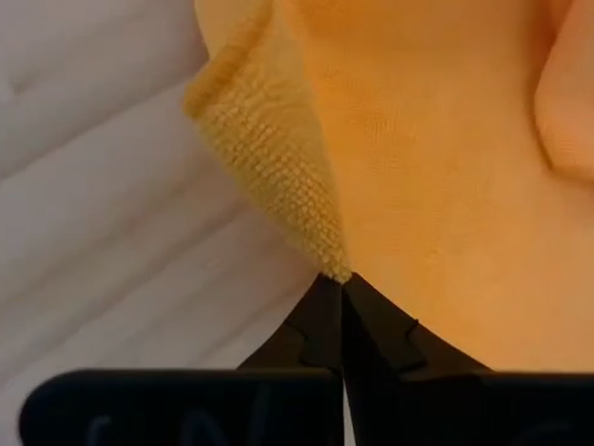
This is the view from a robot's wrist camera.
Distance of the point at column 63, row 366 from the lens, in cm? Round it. 14 centimeters
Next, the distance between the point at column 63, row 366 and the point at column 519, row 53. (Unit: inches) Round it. 10 inches
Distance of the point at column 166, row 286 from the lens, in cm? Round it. 15 centimeters
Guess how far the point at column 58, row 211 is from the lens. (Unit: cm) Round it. 14 centimeters
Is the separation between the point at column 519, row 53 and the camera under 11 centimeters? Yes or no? no
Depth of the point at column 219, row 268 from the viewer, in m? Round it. 0.16 meters
